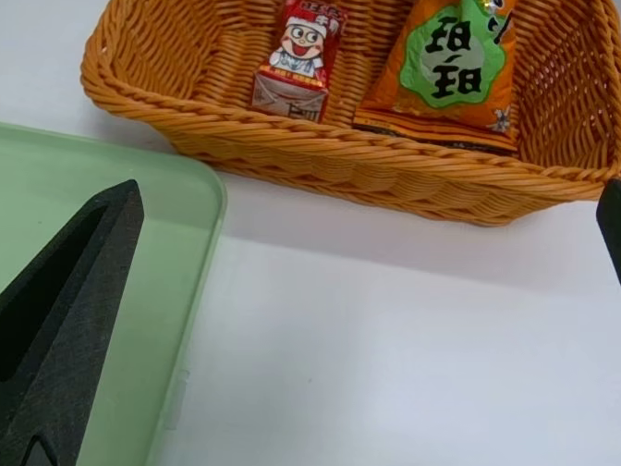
Tell me the distance between the camera and the surface at (x=529, y=277). Measure in cm. Use a full sentence.
Looking through the camera, the surface at (x=529, y=277) is about 36.4 cm away.

the depth at the snack bag at (x=458, y=55)? Measure in cm. Use a full sentence.
In camera coordinates, the snack bag at (x=458, y=55) has a depth of 34.9 cm.

What's the distance from my viewpoint to the surface at (x=243, y=79)? Measure in cm. Use a full sentence.
The surface at (x=243, y=79) sits 41.2 cm from the camera.

Give the depth of the surface at (x=140, y=146) relative to the camera. Measure in cm. Use a full sentence.
The camera depth at the surface at (x=140, y=146) is 39.1 cm.

Length of the straight line joining the snack bag at (x=458, y=55) and the surface at (x=243, y=79)? Measure in cm. Use a full sentence.
The distance of the snack bag at (x=458, y=55) from the surface at (x=243, y=79) is about 14.7 cm.

Calculate the distance from the surface at (x=529, y=277) to the surface at (x=140, y=146). Measure in cm. Use a full sentence.
As the crow flies, the surface at (x=529, y=277) to the surface at (x=140, y=146) is 26.0 cm.

Compute the depth of the surface at (x=303, y=64) in camera coordinates. Measure in cm. Use a full sentence.
In camera coordinates, the surface at (x=303, y=64) has a depth of 36.7 cm.

